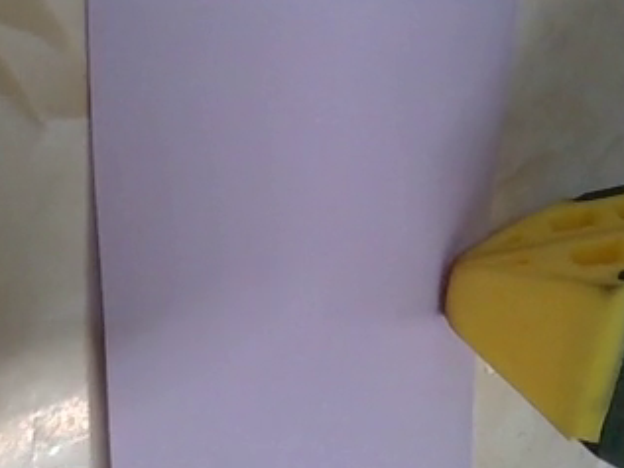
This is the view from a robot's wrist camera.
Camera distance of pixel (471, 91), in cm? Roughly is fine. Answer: 17 cm.
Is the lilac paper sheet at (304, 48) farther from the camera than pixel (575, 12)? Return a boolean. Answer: False
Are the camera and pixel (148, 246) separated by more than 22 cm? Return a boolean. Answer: False
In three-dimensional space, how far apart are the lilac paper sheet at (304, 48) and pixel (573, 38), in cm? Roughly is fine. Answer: 9 cm.
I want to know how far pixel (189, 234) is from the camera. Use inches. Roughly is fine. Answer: 5 in.
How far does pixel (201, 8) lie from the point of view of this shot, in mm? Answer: 115 mm.
